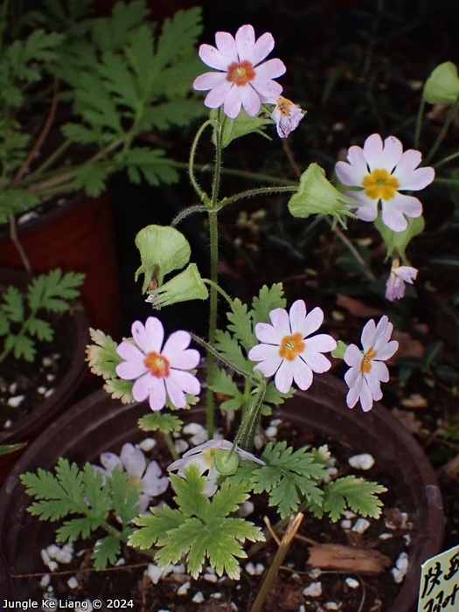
longest extent of the wood chip at (347, 559): 22mm
the wood chip at (347, 559) breadth: 7mm
width (the green foliage at (198, 527)): 32mm
the pink flower with orange center at (158, 365)_width: 22mm
the pink flower at (385, 180) width, estimated: 23mm
the pink flower with orange center at (158, 365) camera range: 259mm
